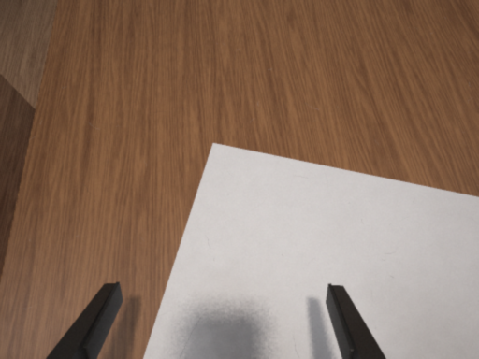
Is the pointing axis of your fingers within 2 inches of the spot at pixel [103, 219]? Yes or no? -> no
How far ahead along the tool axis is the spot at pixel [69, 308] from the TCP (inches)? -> It's 1.6 inches.
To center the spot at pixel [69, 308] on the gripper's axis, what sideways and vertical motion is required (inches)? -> Roughly 4.3 inches left and 2.2 inches down.
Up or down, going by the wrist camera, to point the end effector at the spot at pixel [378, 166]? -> Nudge it up.
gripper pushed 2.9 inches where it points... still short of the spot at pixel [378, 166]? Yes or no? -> yes
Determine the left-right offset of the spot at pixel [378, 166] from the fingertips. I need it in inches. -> It comes to 4.7 inches right.
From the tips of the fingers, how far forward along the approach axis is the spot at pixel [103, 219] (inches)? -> Around 3.5 inches forward.
